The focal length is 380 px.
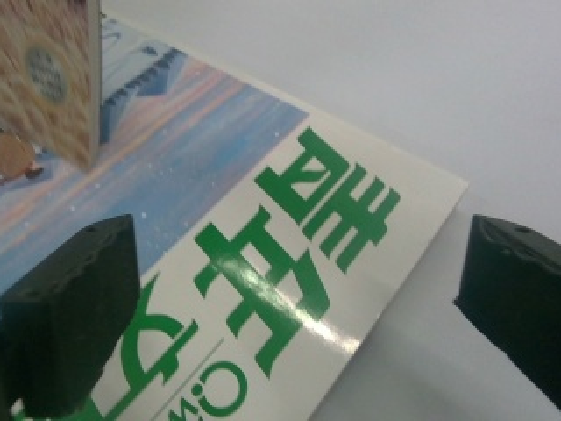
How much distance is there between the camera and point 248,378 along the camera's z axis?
0.11 m

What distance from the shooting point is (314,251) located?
0.442 feet

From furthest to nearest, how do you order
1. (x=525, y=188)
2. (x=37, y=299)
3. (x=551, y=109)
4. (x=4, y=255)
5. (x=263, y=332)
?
(x=551, y=109)
(x=525, y=188)
(x=4, y=255)
(x=263, y=332)
(x=37, y=299)

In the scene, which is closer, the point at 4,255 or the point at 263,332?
the point at 263,332

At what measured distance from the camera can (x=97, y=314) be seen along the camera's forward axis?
0.237 feet

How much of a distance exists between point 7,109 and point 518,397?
0.773 ft

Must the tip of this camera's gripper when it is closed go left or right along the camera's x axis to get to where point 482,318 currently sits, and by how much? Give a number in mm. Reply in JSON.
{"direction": "right", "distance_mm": 40}

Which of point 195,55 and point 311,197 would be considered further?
point 195,55

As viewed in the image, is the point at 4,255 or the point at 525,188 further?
the point at 525,188

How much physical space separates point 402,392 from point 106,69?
0.21m

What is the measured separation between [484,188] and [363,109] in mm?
69

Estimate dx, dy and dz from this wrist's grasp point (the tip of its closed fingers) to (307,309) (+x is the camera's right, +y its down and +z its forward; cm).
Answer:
(0.4, 2.6, 1.1)

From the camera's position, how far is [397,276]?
12.8cm

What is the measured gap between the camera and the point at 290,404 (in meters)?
0.11

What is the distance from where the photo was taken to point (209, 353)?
4.63 inches

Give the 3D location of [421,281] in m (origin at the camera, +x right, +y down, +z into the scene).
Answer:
(0.053, 0.027, 0.145)

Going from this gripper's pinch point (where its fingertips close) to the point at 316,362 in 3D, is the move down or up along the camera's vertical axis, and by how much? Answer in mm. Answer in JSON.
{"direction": "down", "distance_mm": 39}

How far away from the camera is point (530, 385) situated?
124 mm

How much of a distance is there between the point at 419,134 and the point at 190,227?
0.385 ft

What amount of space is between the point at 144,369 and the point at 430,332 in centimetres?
9.6

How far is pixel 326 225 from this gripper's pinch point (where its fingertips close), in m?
0.03

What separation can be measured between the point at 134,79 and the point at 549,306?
0.645 ft

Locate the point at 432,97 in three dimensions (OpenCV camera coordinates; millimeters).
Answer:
(78, -58, 198)

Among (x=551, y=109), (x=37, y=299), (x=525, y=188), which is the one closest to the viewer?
(x=37, y=299)

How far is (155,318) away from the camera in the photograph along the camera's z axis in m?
0.12

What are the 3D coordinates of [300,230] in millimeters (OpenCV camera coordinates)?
(7, 7, 140)

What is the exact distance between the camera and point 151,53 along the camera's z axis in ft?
0.68
